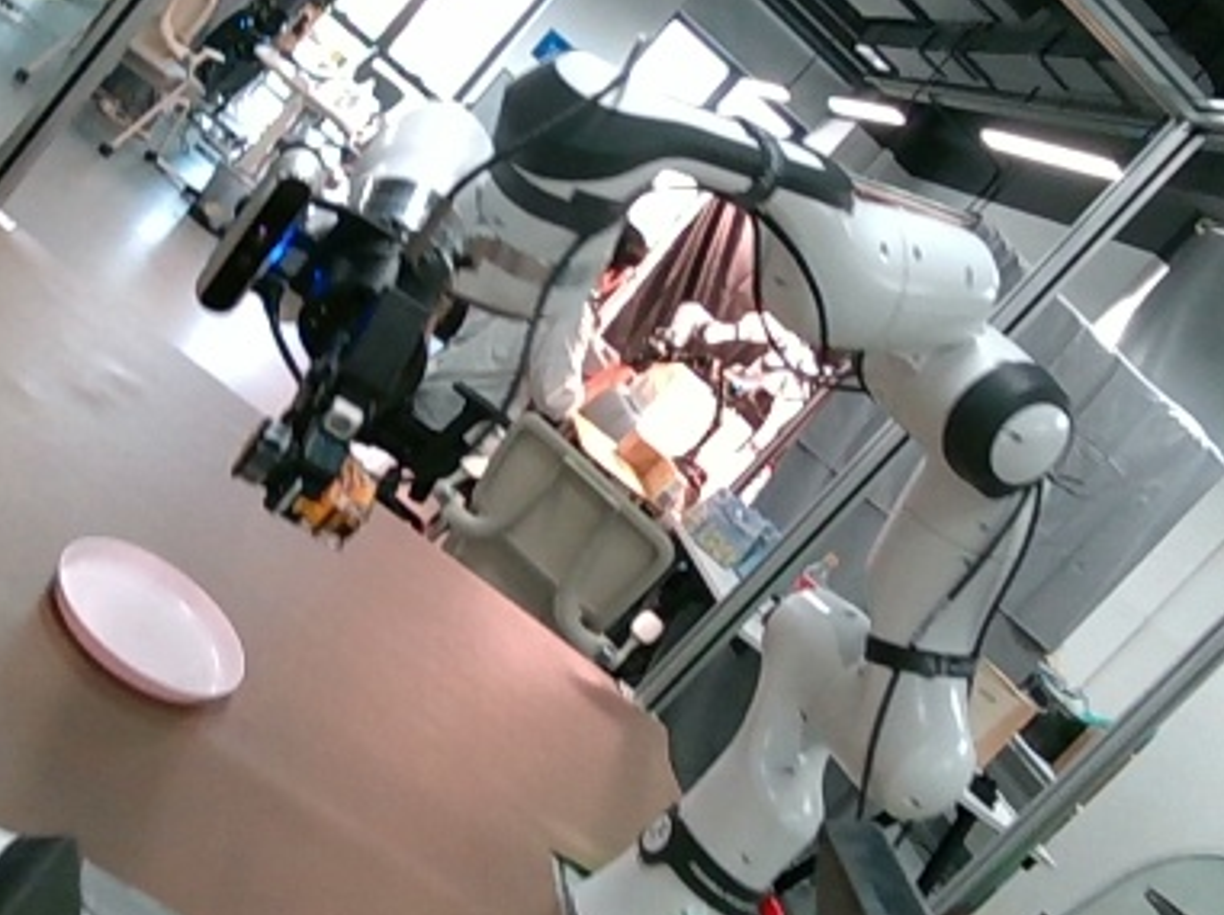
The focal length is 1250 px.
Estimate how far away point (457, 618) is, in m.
1.664
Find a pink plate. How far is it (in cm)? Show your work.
Pixel: (149, 621)
Endpoints: (67, 545), (219, 697)
Size in pixels = sqrt((219 - 67)^2 + (697 - 545)^2) = 215 px
Real size ≈ 18.4 cm
Distance from the camera = focal length * real size / size in pixels = 1250 * 18.4 / 215 = 107.0 cm
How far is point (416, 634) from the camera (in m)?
1.512
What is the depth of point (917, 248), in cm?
87.0
